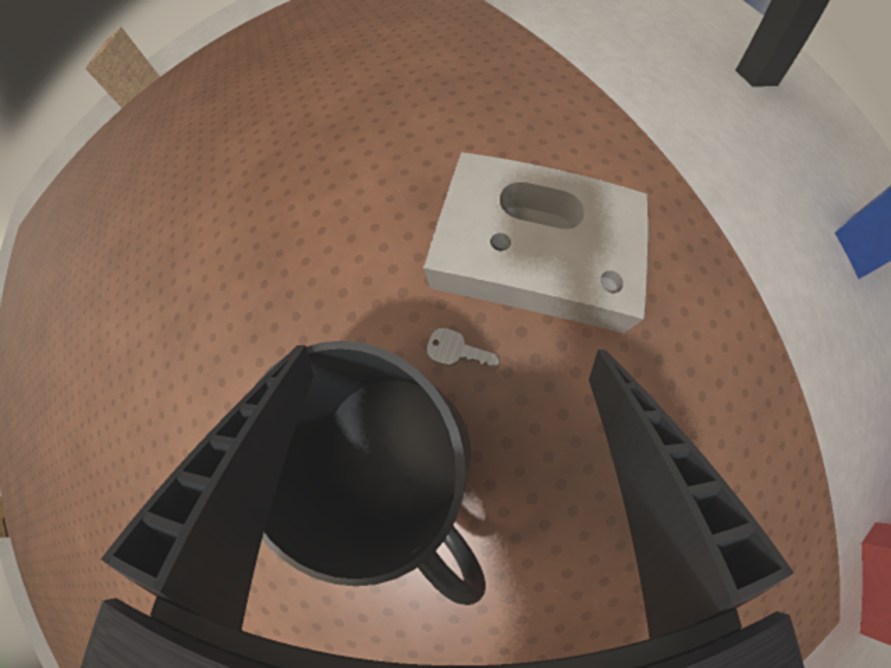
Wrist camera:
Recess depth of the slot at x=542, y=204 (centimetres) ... 3 centimetres
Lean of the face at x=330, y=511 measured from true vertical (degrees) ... 0°
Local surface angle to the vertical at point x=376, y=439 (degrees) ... 90°
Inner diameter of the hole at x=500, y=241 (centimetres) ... 1 centimetre
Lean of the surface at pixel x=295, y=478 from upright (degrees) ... 0°
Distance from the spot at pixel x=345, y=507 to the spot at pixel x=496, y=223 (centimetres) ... 18 centimetres
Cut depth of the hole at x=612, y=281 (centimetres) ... 1 centimetre
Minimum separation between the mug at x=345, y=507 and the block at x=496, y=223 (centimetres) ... 6 centimetres
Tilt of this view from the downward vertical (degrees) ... 16°
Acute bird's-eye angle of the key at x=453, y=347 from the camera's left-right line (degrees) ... 19°
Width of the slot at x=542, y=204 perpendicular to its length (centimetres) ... 3 centimetres
